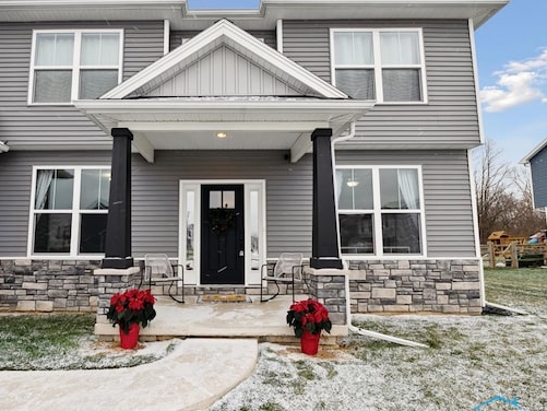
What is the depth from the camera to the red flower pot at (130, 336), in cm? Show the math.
Edges: (132, 323), (132, 349)
Actual size across the line of sight ≈ 32.5 cm
Apparent size = 349 - 323 = 26 px
Focal length ≈ 320 px
Distance = focal length * actual size / apparent size = 320 * 32.5 / 26 = 400.0 cm
